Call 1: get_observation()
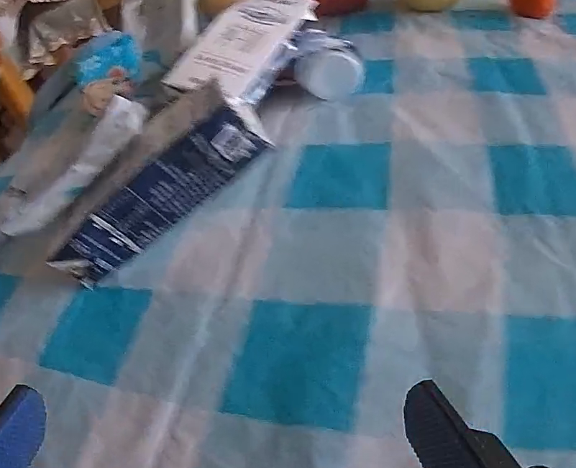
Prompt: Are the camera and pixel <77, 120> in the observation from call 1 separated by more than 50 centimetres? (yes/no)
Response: No.

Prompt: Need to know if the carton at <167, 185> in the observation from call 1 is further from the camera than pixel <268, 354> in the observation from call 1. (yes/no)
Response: Yes.

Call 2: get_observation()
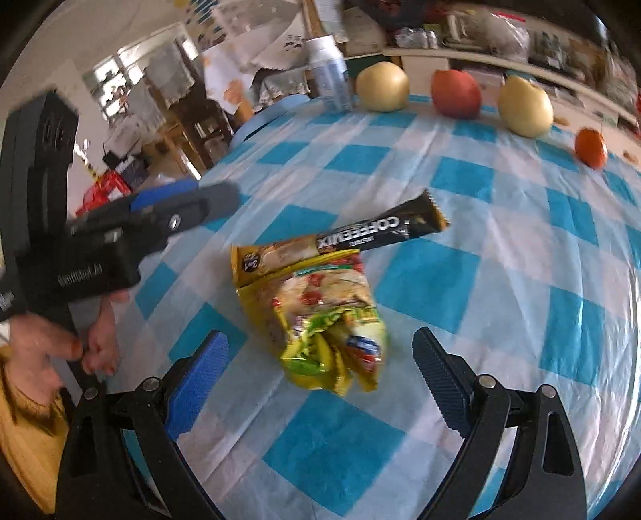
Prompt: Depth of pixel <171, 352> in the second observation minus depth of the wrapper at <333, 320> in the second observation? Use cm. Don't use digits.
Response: Five centimetres.

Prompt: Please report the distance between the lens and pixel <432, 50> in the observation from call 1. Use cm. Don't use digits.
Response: Thirty-two centimetres.

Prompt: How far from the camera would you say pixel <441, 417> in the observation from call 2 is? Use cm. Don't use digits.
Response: Nine centimetres.

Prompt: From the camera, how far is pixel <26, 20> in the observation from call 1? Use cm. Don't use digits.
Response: One hundred twenty-three centimetres.

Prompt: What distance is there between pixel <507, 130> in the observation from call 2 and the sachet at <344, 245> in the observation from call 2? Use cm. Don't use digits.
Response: Twenty-seven centimetres.

